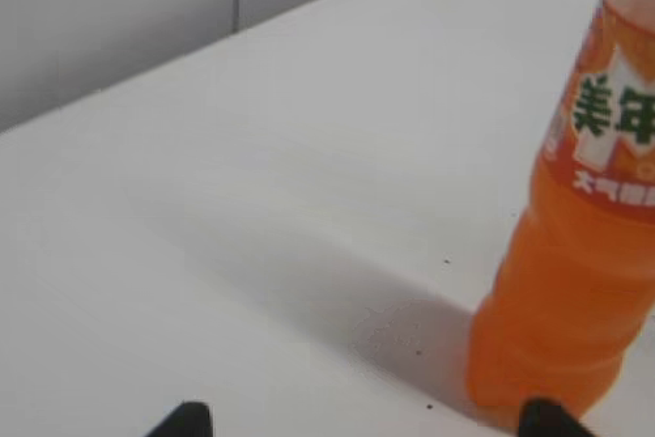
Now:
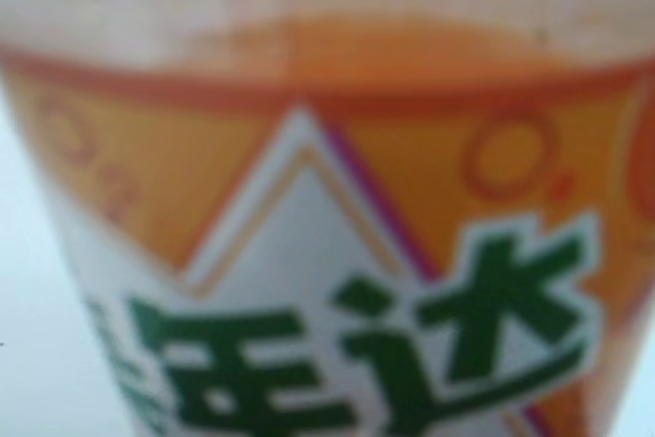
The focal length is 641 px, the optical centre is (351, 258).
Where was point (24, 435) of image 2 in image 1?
[505, 153]
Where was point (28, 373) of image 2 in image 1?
[502, 133]
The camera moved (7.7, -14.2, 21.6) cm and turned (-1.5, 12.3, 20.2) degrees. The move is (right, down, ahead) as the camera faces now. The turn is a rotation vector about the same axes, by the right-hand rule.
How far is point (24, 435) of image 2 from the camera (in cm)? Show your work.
Same point in image 1: (505, 153)
Lens distortion: small
Corrected for the turn = (505, 153) rotated by (1.5, -12.3, -20.2) degrees = (320, 116)
Shift in y = 116 - 435 = -319 px
Pixels from centre = 116 - 258 = -142 px
Depth = (focal length × move down - pixels from centre × move ahead) / shift = (641 × (-14.2) - (-142) × 21.6) / (-319) = (-9102.2 - (-3067.2)) / (-319) = -6035 / (-319) = 18.9 cm
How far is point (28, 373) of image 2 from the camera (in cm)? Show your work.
Same point in image 1: (502, 133)
Lens distortion: small
Corrected for the turn = (502, 133) rotated by (1.5, -12.3, -20.2) degrees = (311, 98)
Shift in x = 311 - 28 = 283 px
Pixels from centre = 311 - 351 = -40 px
Depth = (focal length × move right - pixels from centre × move ahead) / shift = (641 × 7.7 - (-40) × 21.6) / 283 = (4935.7 - (-864)) / 283 = 5799.7 / 283 = 20.5 cm
